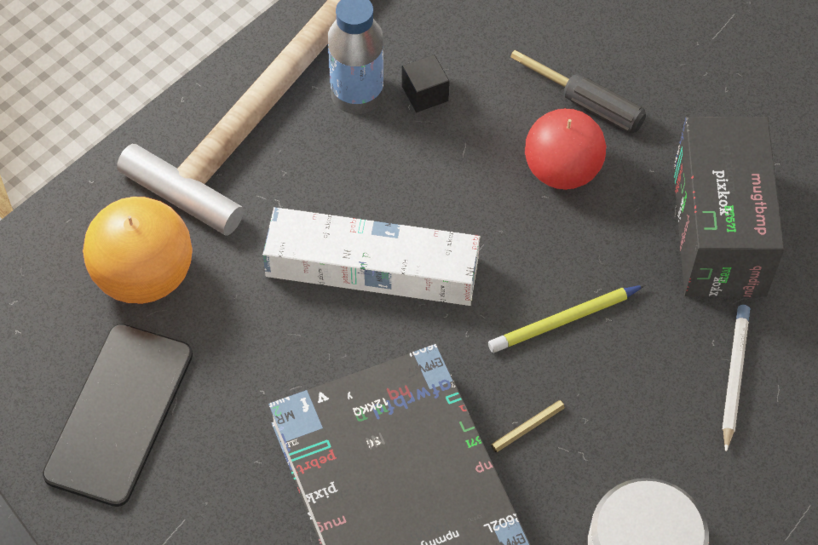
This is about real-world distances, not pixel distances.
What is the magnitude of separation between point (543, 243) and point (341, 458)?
0.263 metres

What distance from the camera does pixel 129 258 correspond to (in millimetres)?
1315

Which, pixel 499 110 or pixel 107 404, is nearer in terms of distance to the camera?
pixel 107 404

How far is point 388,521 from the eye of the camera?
1.247 meters

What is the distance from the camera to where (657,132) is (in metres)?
1.462

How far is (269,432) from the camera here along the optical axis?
51.95 inches

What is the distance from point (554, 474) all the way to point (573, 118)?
29.3cm

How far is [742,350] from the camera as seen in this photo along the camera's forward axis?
4.420 feet

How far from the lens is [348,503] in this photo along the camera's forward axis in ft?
4.112

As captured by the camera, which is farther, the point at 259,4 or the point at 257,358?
the point at 259,4

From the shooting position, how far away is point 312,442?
4.192 ft

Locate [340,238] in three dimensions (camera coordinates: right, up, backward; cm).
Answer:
(-5.4, 2.7, -136.6)

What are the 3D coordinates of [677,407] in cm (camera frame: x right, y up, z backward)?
(20.7, -10.4, -133.2)

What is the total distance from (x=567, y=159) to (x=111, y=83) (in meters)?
1.382

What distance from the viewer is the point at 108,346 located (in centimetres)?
134.7

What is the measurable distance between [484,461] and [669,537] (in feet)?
0.473

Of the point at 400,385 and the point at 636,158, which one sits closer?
the point at 400,385

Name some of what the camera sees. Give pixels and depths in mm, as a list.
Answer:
- pen [561,318]: 1360 mm
- pencil [735,373]: 1337 mm
